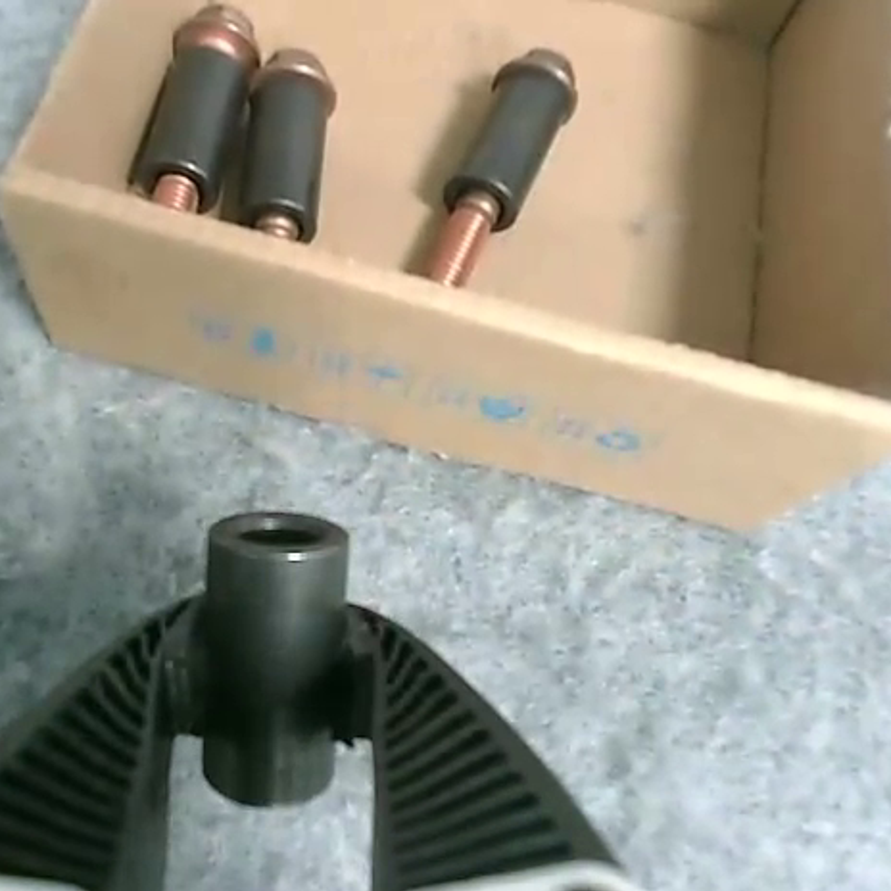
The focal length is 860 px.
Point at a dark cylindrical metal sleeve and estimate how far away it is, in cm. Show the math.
Position in the image: (271, 623)
Edges: (267, 804), (275, 514)
Span in pixels = √((275 − 267)² + (804 − 514)²) = 290 px
Actual span ≈ 3.9 cm
Distance = focal length × actual span / span in pixels = 860 × 3.9 / 290 = 11.6 cm
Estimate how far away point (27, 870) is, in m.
0.077
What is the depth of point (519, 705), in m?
0.161
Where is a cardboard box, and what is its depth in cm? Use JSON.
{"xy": [738, 231], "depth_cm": 20.9}
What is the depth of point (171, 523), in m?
0.169
